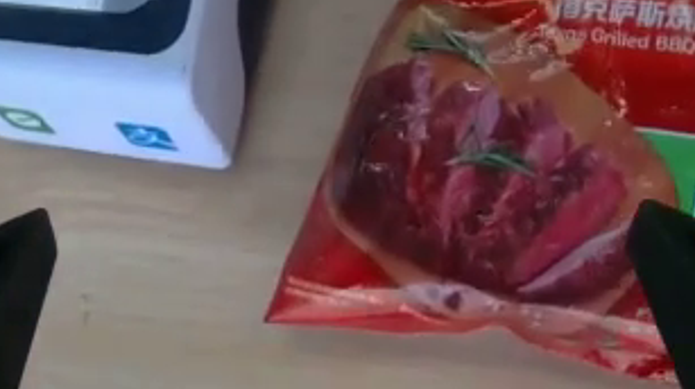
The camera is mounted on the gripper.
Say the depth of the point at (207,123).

Approximately 0.232 metres.

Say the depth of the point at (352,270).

Approximately 0.211 metres.

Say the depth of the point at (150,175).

Approximately 0.269 metres.

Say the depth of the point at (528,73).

Approximately 0.204 metres.

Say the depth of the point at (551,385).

Approximately 0.238 metres.

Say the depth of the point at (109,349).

Approximately 0.254 metres.

